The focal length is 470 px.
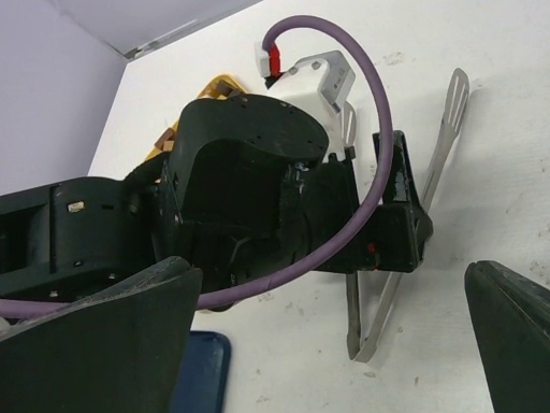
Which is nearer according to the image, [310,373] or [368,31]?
[310,373]

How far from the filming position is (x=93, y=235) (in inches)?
9.30

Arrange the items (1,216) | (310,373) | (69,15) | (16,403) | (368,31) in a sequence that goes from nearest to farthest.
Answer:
(16,403) < (1,216) < (310,373) < (368,31) < (69,15)

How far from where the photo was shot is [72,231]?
236mm

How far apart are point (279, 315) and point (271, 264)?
213mm

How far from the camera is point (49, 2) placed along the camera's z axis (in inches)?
35.72

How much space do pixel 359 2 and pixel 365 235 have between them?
0.387m

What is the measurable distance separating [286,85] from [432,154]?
0.184 metres

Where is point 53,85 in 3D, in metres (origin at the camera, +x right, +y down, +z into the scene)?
(-0.394, -0.217, 0.896)

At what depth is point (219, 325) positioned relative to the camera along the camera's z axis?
1.690ft

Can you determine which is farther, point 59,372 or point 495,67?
point 495,67

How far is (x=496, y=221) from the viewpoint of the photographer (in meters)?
0.360

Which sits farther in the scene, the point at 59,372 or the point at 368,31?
the point at 368,31

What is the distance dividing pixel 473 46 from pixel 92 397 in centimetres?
46.8

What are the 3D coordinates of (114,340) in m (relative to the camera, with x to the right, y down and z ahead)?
(-0.033, 0.028, 0.101)

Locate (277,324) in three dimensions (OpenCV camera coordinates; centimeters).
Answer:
(0.4, 11.6, 46.5)

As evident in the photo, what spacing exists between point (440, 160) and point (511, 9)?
175 millimetres

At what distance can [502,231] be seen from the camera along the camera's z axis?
0.354 metres

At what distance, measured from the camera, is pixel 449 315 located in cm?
35.5

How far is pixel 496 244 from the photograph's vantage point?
353 mm

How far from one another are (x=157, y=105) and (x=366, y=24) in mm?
400

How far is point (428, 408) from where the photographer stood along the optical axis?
1.111 ft

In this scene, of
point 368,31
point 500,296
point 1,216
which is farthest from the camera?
point 368,31
